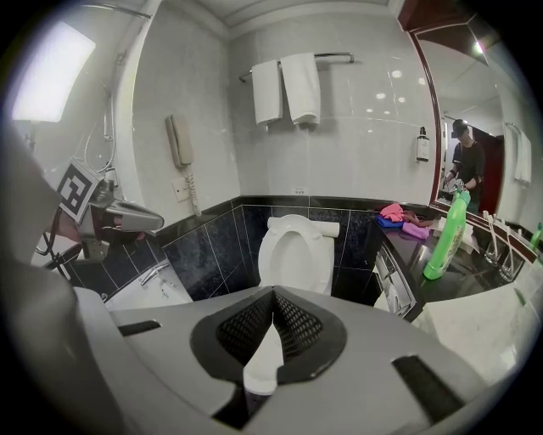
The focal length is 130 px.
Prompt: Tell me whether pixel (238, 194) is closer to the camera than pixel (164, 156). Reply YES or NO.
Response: NO

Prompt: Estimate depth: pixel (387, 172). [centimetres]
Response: approx. 48.7 cm

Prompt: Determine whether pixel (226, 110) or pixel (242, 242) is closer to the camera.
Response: pixel (226, 110)

